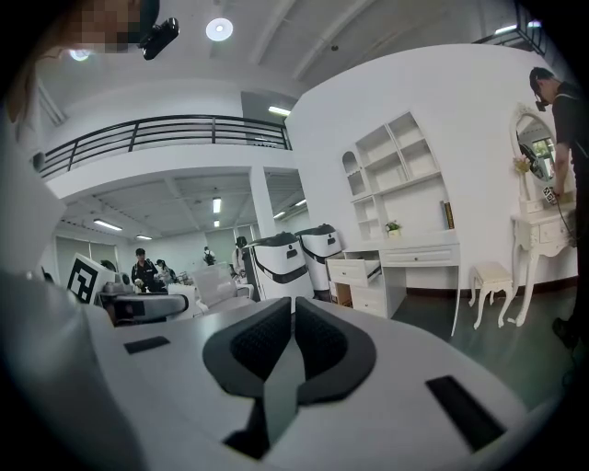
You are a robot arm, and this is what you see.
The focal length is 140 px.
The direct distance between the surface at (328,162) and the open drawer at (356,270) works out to 5.8 ft.
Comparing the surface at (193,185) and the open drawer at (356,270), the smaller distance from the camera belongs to the open drawer at (356,270).
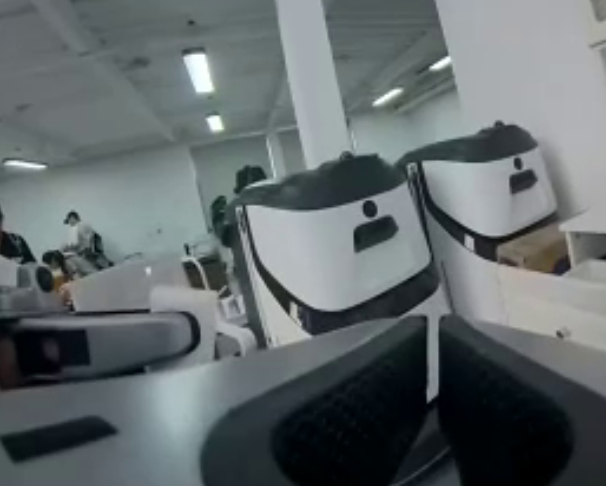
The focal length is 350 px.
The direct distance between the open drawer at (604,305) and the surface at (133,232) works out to 21.6 ft.
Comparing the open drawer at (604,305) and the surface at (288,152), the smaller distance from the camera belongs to the open drawer at (604,305).
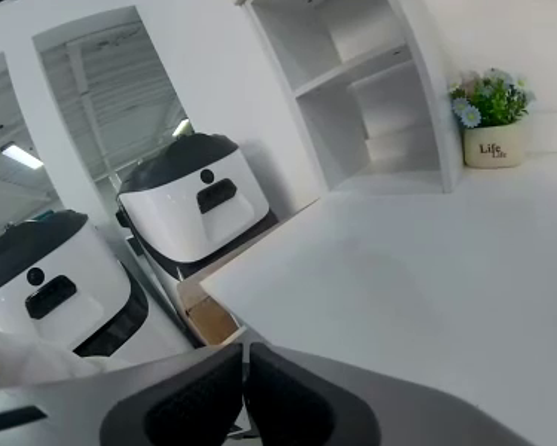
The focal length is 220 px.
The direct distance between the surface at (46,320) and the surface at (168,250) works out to 1.5 ft.
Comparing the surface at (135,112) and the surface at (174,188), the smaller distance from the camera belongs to the surface at (174,188).
